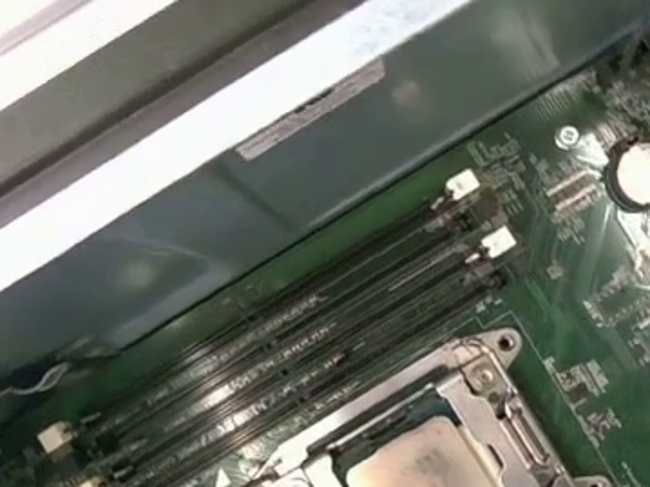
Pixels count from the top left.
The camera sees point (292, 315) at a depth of 0.23 m.
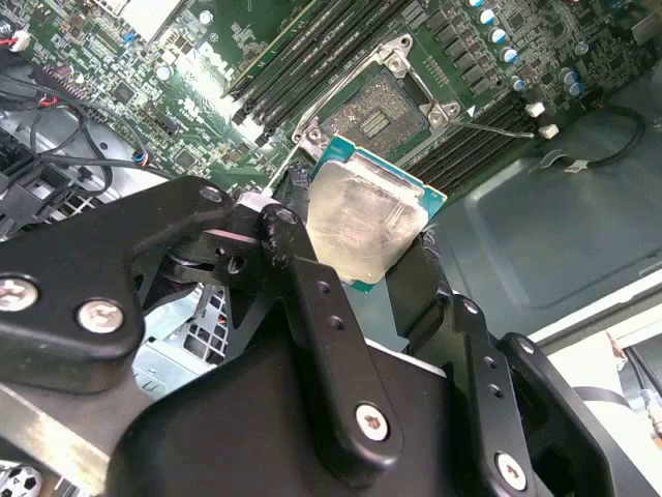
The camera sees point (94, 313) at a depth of 0.06 m.
